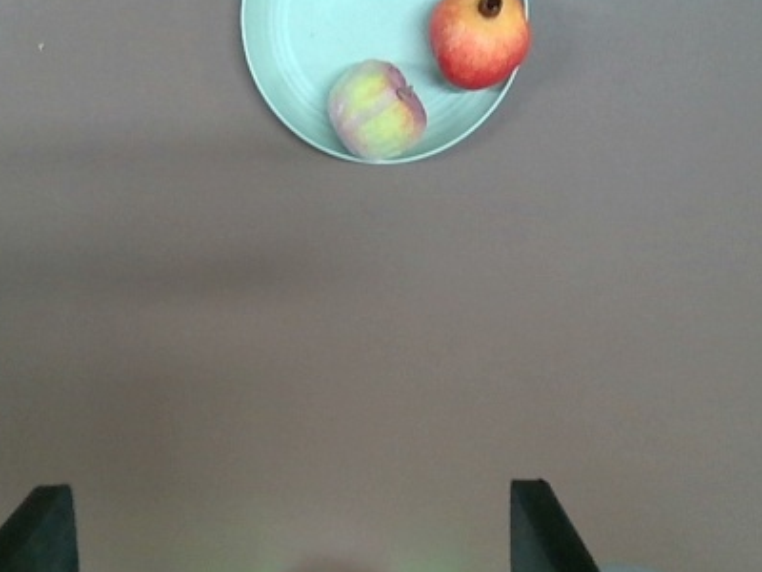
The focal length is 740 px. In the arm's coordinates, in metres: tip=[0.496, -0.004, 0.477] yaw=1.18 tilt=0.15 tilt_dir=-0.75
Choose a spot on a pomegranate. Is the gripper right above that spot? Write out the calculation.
Pomegranate: pixel (481, 33)
Where the gripper would land: (350, 158)
Error right in the image ≈ 0.095 m
Error up in the image ≈ 0.098 m
Image right, in the arm's axes = (cos(yaw), sin(yaw)) = (cos(1.18), sin(1.18)) = (0.381, 0.925)
Image up, in the arm's axes = (-sin(yaw), cos(yaw)) = (-0.925, 0.381)
Move = error right · image right + error up · image up = 0.095 · (0.381, 0.925) + 0.098 · (-0.925, 0.381) = (-0.054, 0.125) m
Target = tip + move = (0.496, -0.004) + (-0.054, 0.125) = (0.442, 0.121) m
Distance to move = √((-0.054)² + 0.125²) = 0.136 m
Lined up (within 0.02 m)? 0.136 ≥ 0.02, so no
